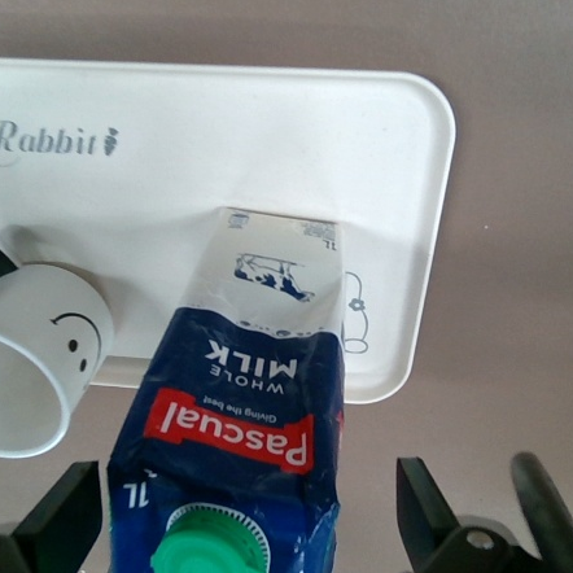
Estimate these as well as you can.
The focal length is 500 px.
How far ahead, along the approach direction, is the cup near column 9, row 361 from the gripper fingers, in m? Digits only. 0.161
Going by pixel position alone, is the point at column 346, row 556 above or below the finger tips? below
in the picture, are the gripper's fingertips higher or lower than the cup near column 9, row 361 lower
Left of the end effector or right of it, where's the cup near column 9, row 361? left
